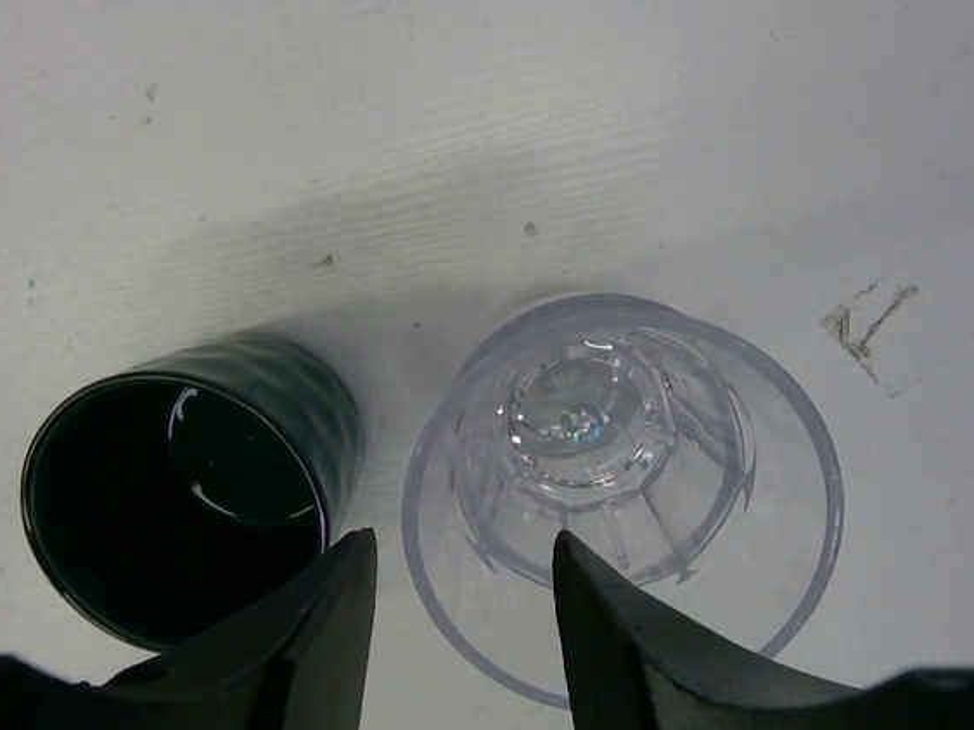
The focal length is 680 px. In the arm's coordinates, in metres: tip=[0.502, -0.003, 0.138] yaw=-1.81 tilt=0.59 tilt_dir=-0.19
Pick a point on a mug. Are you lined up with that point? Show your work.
Mug: pixel (184, 502)
Spot straight below the gripper: (471, 384)
Offset right in the picture ≈ -0.110 m
Offset up in the picture ≈ -0.043 m
Picture right, in the arm's axes = (cos(yaw), sin(yaw)) = (cos(-1.81), sin(-1.81)) = (-0.237, -0.972)
Picture up, in the arm's axes = (-sin(yaw), cos(yaw)) = (0.972, -0.237)
Move = offset right × picture right + offset up × picture up = -0.110 × (-0.237, -0.972) + (-0.043) × (0.972, -0.237) = (-0.016, 0.117) m
Goal = tip + move = (0.502, -0.003) + (-0.016, 0.117) = (0.486, 0.114) m
Length of the move = √((-0.016)² + 0.117²) = 0.118 m
Lined up (within 0.02 m)? 0.118 ≥ 0.02, so no
